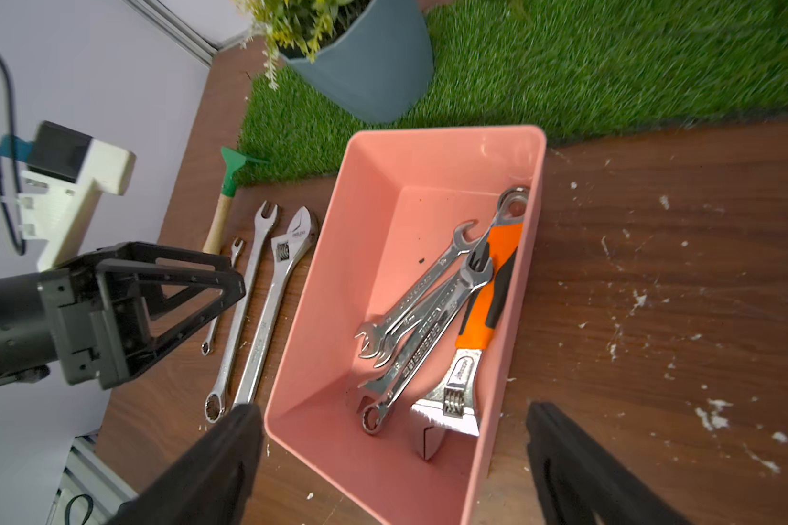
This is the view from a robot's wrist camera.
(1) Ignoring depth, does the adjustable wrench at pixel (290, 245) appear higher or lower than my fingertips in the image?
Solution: Higher
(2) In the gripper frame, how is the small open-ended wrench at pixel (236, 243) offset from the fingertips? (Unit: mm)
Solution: Left 198 millimeters; down 122 millimeters; forward 344 millimeters
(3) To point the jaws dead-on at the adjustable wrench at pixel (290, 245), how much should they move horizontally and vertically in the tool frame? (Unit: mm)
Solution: Left 103 millimeters; down 94 millimeters
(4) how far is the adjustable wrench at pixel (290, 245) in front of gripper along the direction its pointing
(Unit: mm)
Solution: 285 millimeters
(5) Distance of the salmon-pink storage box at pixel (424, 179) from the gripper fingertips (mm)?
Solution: 243 millimeters
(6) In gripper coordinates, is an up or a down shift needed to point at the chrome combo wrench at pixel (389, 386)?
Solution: Down
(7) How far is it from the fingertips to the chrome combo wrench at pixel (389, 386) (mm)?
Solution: 194 millimeters
